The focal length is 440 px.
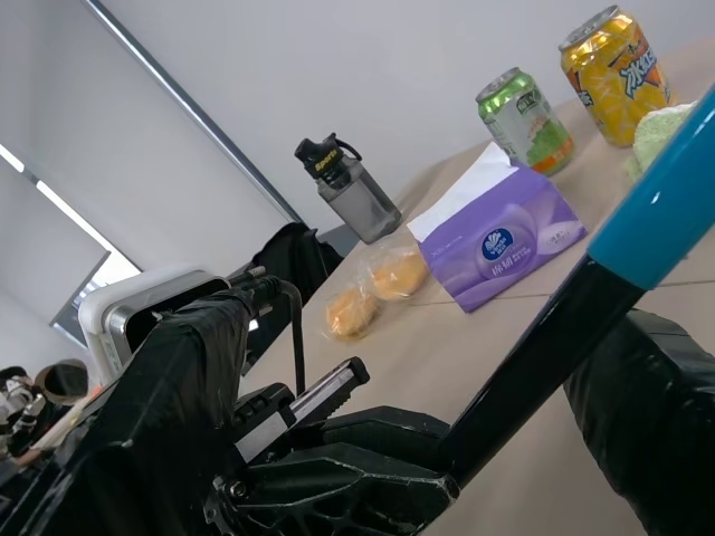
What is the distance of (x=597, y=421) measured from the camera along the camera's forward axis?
76 millimetres

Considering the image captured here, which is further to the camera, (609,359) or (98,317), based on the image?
(98,317)

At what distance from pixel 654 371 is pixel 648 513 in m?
0.023

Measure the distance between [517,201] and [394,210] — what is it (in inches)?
14.60

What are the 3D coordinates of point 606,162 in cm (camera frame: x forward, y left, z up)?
(39.3, -22.6, 9.3)

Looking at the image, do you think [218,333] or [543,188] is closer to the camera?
[218,333]

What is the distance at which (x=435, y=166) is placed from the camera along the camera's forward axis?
788mm

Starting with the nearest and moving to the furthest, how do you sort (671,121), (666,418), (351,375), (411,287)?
(666,418) < (351,375) < (671,121) < (411,287)

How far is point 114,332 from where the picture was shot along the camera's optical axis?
0.143 m

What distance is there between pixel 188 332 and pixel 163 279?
107 millimetres

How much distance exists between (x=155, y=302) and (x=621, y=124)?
389 mm

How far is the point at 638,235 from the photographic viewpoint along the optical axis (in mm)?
58

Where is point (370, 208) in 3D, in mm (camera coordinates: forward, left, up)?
(689, -25, 91)

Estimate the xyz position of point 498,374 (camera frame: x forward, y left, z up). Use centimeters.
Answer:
(7.3, -2.4, -1.8)

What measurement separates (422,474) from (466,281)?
28.9 cm

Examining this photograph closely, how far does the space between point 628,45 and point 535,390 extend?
0.384m

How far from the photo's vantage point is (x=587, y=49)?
35.3cm

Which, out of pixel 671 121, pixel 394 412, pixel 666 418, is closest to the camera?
pixel 666 418

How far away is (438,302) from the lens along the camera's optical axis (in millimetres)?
424

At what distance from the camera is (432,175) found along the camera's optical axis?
761mm

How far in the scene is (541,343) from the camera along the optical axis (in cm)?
6.9

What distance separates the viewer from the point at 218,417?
0.246ft

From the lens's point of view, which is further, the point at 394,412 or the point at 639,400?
the point at 394,412
